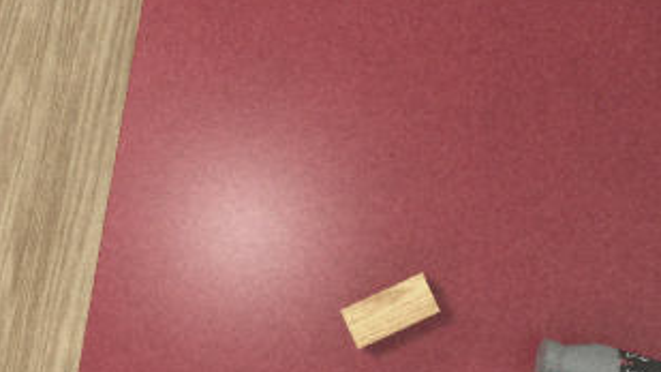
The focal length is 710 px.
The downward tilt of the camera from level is 80°.
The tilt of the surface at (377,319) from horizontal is 0°.
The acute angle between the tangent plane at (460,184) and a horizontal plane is 0°.
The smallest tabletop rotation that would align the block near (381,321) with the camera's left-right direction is 24°.
